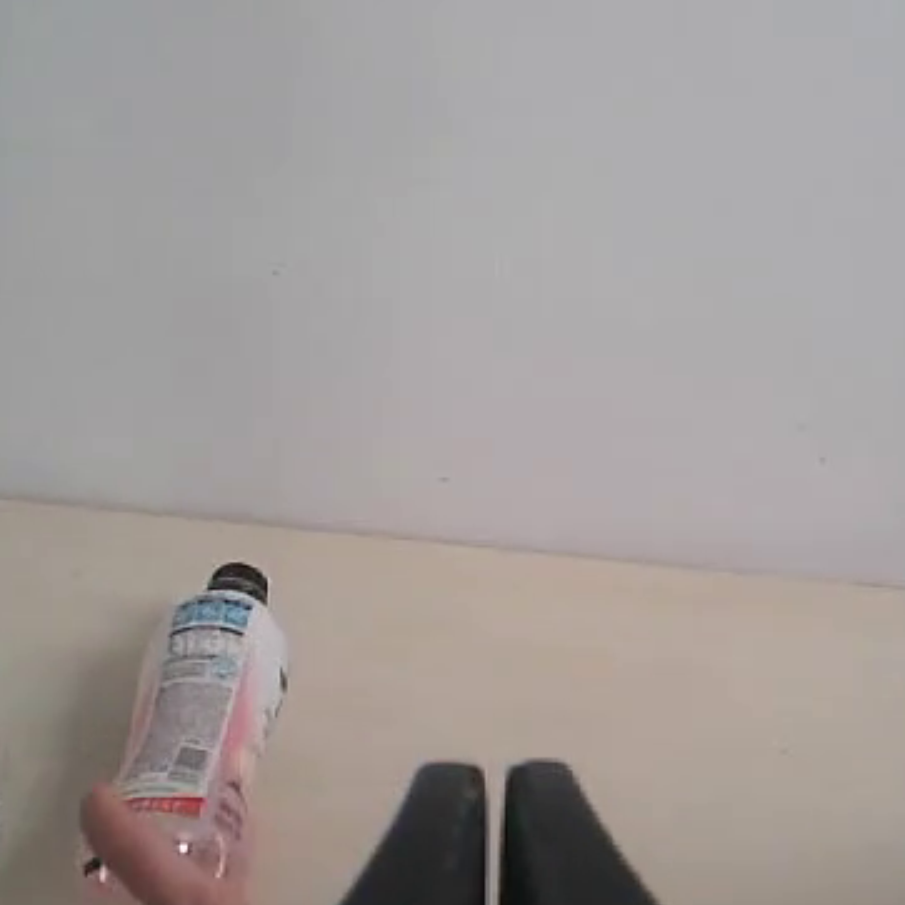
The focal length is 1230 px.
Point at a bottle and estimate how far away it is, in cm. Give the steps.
Location: (211, 688)
Edge pixels: (138, 692), (268, 731)
Apparent size = √((268 − 138)² + (731 − 692)²) = 136 px
Physical size ≈ 5.9 cm
Distance = focal length × physical size ÷ apparent size = 1230 × 5.9 ÷ 136 = 53.4 cm
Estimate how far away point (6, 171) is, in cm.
65.5
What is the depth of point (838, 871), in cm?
54.5
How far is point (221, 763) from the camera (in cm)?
50.1
